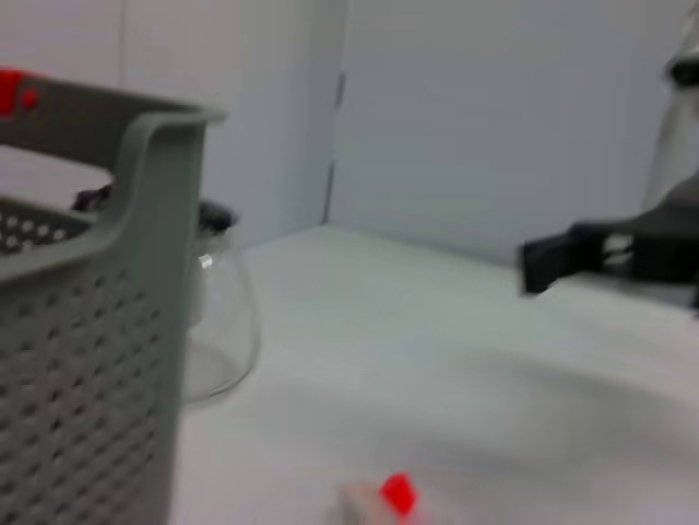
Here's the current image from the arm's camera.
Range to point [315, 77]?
About 83.5cm.
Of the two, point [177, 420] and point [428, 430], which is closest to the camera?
Point [177, 420].
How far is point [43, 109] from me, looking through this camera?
About 31.7cm.
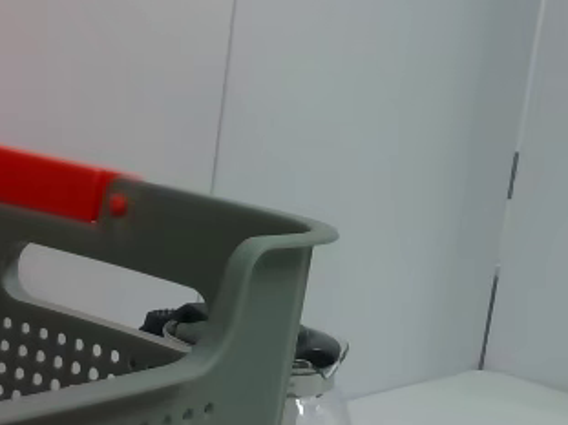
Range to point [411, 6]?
About 85.0cm.
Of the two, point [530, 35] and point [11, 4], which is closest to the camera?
Point [11, 4].
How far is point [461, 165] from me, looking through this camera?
About 95.0cm.
